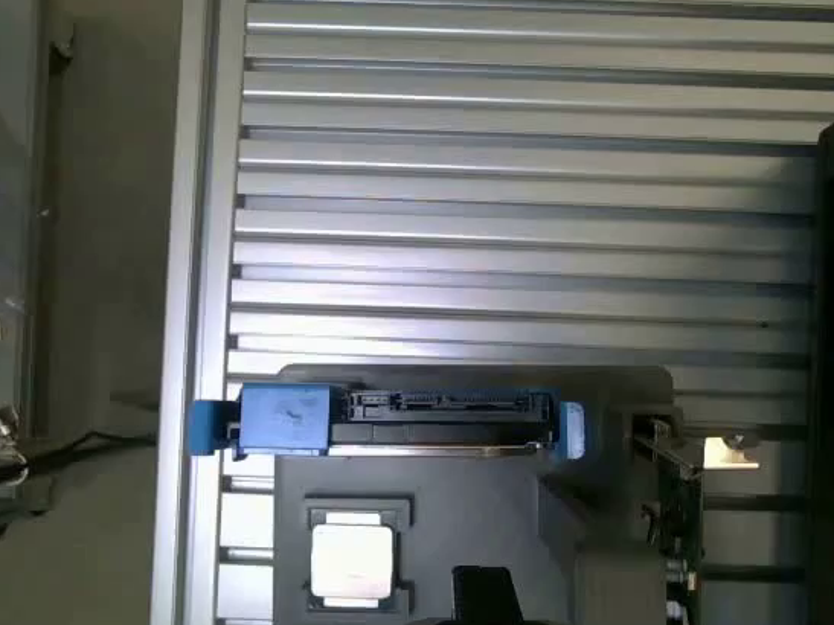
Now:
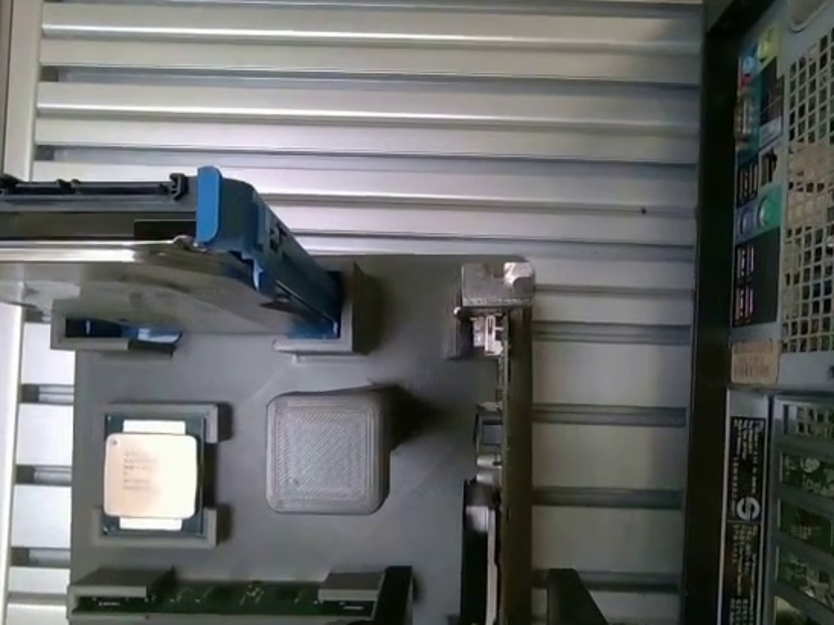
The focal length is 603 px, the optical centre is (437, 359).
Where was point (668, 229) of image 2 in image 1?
[785, 341]
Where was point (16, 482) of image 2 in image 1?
[219, 562]
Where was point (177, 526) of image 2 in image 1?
[375, 604]
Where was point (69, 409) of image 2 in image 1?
[268, 498]
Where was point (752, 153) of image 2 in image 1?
out of view
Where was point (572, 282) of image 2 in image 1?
[703, 387]
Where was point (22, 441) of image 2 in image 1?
[224, 526]
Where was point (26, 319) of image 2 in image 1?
hidden
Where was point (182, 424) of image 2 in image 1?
[377, 516]
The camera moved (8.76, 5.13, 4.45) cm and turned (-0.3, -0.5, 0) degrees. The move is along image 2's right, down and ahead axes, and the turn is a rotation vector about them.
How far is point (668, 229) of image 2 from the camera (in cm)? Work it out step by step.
Match in image 1: (785, 341)
Lens distortion: small
With the camera's turn undone = (785, 341) rotated by (0.3, 0.5, 0) degrees = (792, 338)
Shift in x = 792 - 668 = 124 px
Pixels from centre = 792 - 437 = 355 px
Depth = (focal length * move right - pixels from centre * move ahead) / shift = (603 * 8.76 - 355 * 4.45) / 124 = (5282.28 - 1579.75) / 124 = 3702.53 / 124 = 29.9 cm
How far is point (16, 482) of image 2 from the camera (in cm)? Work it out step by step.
Match in image 1: (219, 562)
Lens distortion: small
With the camera's turn undone = (219, 562) rotated by (0.3, 0.5, 0) degrees = (225, 558)
Shift in x = 225 - 16 = 209 px
Pixels from centre = 225 - 437 = -212 px
Depth = (focal length * move right - pixels from centre * move ahead) / shift = (603 * 8.76 - (-212) * 4.45) / 209 = (5282.28 - (-943.4)) / 209 = 6225.68 / 209 = 29.8 cm
